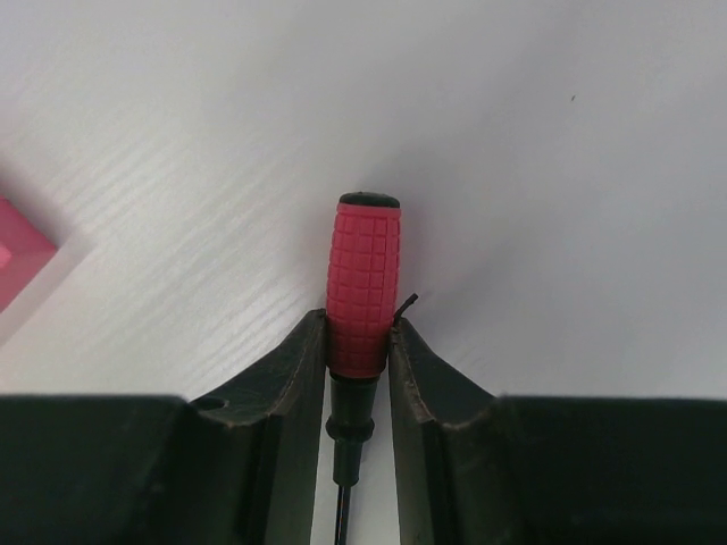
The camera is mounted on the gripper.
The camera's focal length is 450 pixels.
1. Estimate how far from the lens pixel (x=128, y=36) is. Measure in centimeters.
approx. 13.2cm
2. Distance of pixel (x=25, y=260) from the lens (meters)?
approx. 0.133m
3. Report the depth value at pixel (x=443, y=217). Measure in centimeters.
approx. 13.8cm
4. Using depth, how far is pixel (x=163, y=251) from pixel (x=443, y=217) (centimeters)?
approx. 8.9cm
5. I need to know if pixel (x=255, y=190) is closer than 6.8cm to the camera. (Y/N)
N
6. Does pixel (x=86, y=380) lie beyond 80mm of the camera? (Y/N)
Y
